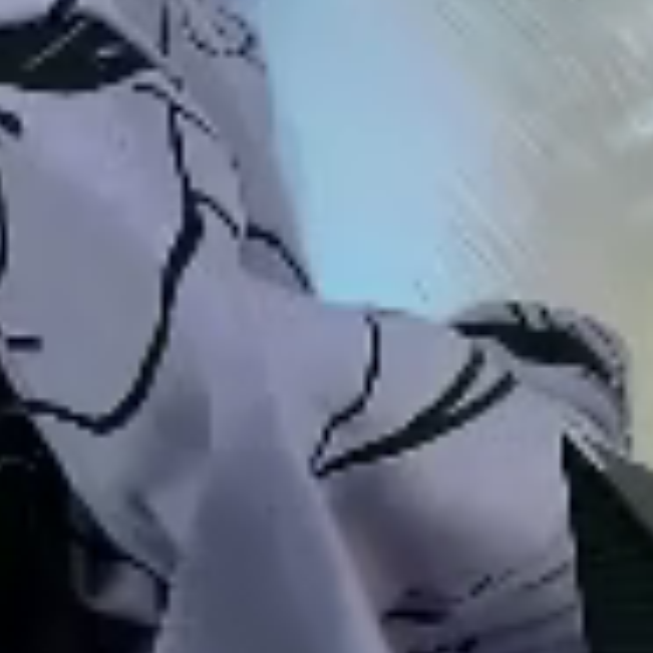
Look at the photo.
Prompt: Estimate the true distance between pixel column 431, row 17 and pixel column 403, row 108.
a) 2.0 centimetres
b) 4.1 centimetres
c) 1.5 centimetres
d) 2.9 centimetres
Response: b

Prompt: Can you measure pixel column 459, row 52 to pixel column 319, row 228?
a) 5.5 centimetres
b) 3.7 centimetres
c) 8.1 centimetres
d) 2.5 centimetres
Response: c

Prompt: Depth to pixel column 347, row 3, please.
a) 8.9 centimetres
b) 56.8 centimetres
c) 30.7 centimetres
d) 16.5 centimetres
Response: b

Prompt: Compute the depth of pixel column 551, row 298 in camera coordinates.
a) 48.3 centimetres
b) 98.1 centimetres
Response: a

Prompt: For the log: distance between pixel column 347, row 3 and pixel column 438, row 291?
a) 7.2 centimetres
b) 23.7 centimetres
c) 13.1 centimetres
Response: c

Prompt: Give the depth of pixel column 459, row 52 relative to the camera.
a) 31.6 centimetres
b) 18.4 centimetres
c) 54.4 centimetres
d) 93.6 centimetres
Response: c

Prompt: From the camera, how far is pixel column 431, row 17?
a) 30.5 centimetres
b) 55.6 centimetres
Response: b

